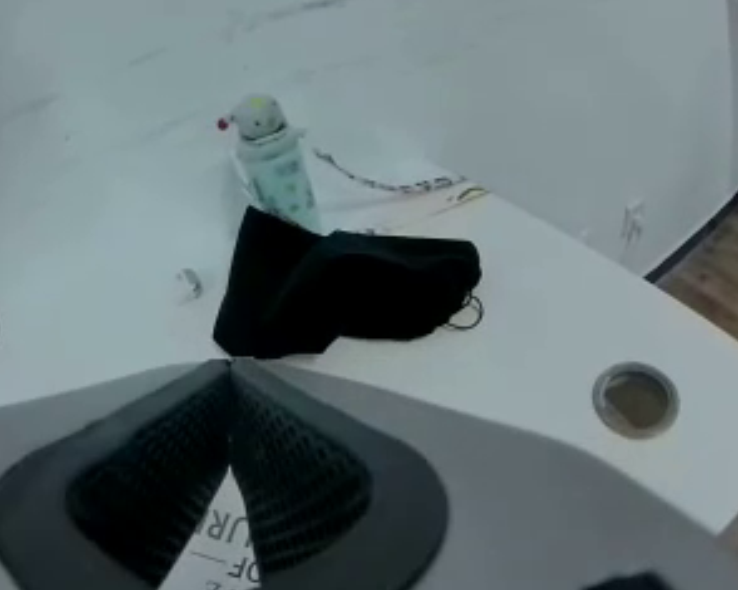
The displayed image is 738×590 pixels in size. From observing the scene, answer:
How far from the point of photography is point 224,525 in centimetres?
26.6

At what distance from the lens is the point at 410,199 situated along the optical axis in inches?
22.76

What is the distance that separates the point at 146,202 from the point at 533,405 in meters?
0.549

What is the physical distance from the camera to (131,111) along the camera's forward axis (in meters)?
0.418

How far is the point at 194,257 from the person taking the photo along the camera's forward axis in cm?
55.7

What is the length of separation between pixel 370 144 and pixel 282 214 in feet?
0.723

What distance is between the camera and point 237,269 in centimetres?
42.2

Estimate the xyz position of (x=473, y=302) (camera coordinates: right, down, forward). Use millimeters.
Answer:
(105, 9, 411)

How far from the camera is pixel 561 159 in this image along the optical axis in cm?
80.2

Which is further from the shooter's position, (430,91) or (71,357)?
(430,91)

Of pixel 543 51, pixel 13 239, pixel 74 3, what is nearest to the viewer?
pixel 74 3

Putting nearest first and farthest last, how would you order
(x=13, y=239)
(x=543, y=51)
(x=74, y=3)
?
(x=74, y=3) → (x=13, y=239) → (x=543, y=51)

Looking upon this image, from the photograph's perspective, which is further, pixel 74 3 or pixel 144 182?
pixel 144 182

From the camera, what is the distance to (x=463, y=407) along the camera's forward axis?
32.8cm

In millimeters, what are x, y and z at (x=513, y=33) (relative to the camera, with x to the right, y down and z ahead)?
(294, -435, 599)

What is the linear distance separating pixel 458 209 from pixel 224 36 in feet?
1.355

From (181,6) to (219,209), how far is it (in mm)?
323

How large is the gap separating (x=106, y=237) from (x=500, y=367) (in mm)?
567

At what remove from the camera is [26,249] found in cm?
46.2

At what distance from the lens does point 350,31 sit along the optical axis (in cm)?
48.4

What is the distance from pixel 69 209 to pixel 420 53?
631 millimetres

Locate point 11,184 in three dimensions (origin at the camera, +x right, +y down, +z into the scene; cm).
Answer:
(-54.1, -13.7, 39.4)

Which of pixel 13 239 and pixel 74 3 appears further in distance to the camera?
pixel 13 239
